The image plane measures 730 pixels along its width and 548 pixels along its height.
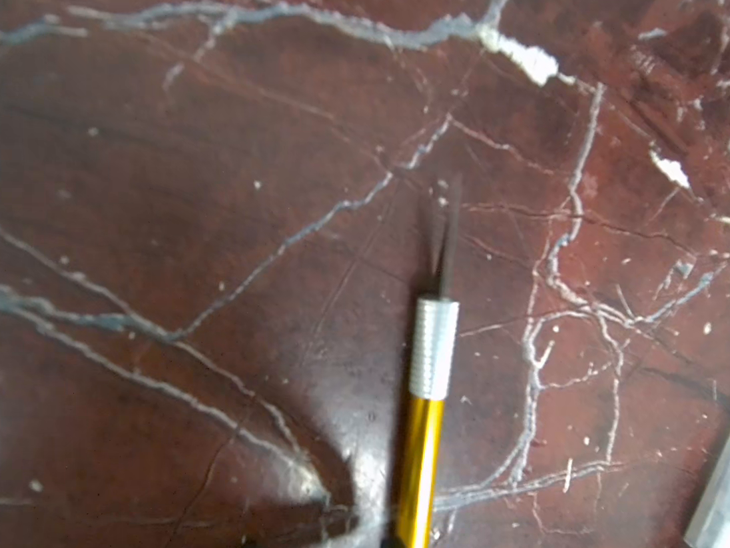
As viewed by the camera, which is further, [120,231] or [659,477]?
[659,477]

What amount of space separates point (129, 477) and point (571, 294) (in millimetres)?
108

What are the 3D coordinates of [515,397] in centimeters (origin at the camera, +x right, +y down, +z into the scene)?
(3.7, 2.9, 11.4)

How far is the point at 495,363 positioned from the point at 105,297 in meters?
0.086

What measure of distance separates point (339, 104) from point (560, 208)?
59 mm

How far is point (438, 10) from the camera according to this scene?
0.304ft

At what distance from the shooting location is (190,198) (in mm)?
77

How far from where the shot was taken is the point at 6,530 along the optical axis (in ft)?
0.232

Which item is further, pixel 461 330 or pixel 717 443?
pixel 717 443

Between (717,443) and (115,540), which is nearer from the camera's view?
(115,540)

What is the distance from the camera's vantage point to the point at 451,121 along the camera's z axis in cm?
9.7

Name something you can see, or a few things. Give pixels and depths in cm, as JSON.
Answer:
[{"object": "bared yellow knife", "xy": [425, 431], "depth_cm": 10.2}]

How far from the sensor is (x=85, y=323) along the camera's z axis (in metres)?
0.073

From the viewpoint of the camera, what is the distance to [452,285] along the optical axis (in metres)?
0.102

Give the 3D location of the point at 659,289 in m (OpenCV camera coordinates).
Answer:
(0.078, 0.004, 0.130)

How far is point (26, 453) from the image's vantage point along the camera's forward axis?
0.071m

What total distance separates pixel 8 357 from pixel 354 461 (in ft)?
0.229

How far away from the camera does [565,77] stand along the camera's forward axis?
0.352ft
